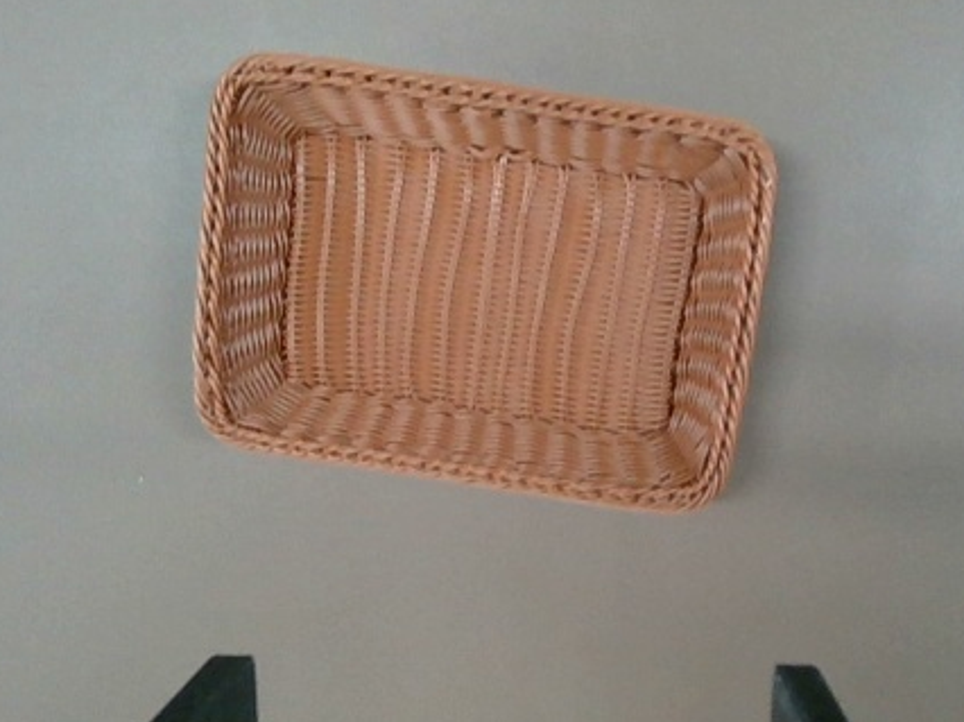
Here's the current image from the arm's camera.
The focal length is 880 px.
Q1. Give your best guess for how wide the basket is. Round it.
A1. 0.24 metres

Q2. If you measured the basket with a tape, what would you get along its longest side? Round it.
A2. 0.34 metres

